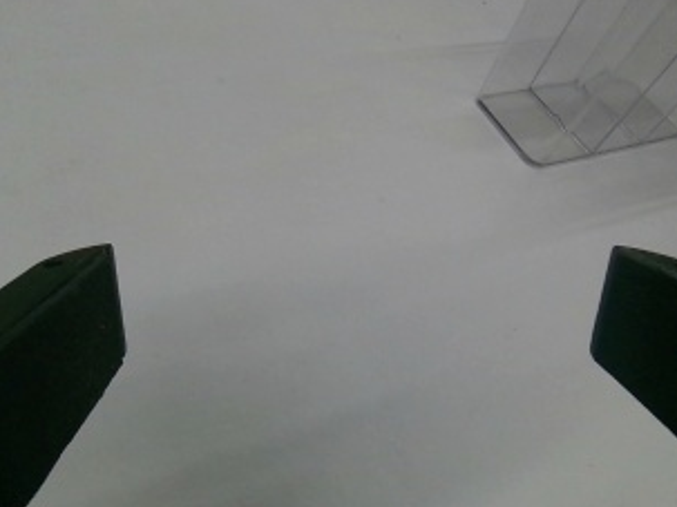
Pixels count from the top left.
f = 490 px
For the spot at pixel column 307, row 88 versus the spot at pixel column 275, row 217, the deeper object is the spot at pixel column 307, row 88.
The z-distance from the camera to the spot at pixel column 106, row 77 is 24 cm.
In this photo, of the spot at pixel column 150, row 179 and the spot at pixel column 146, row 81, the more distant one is the spot at pixel column 146, row 81.
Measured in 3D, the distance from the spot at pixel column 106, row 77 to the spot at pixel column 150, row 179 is 7 cm.
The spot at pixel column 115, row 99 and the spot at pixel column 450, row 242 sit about 17 cm from each other.
